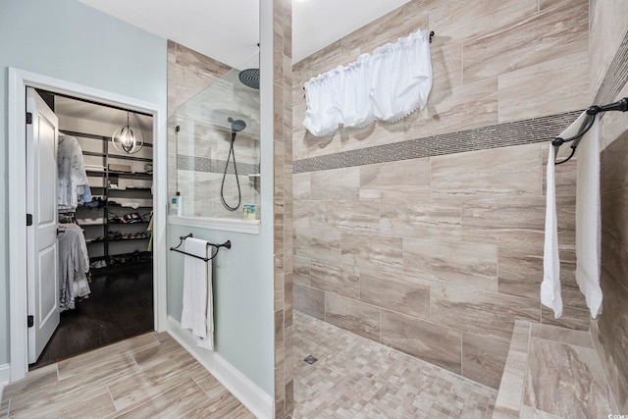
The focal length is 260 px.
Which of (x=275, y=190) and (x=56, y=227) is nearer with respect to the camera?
(x=275, y=190)

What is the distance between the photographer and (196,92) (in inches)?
106

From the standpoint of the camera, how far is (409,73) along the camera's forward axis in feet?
6.31

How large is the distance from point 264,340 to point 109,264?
16.1 feet

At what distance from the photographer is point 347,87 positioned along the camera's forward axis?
2305 millimetres

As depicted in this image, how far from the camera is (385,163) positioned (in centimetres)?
212

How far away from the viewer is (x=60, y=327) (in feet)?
8.07

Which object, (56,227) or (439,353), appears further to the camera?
(56,227)

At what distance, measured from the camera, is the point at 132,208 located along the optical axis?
5.34 meters

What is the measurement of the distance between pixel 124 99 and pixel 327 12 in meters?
1.83

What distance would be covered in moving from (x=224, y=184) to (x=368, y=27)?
1788 millimetres

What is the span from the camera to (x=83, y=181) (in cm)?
310

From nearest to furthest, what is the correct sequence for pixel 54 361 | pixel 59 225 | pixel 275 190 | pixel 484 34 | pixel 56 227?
pixel 275 190, pixel 484 34, pixel 54 361, pixel 56 227, pixel 59 225

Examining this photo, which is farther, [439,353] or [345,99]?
[345,99]

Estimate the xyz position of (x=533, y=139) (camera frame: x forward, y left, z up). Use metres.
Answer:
(1.49, -1.24, 0.39)

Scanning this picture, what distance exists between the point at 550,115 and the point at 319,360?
2133 mm

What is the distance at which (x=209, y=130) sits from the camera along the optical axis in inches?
90.0

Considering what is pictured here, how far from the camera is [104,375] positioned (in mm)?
1808

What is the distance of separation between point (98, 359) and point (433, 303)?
8.26 ft

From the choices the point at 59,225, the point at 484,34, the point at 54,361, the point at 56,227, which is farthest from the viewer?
the point at 59,225

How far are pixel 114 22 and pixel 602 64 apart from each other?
3189 millimetres

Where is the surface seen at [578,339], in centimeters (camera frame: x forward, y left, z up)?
(125, -126, -62)

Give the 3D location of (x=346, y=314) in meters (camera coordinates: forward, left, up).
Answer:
(2.40, -0.30, -0.96)
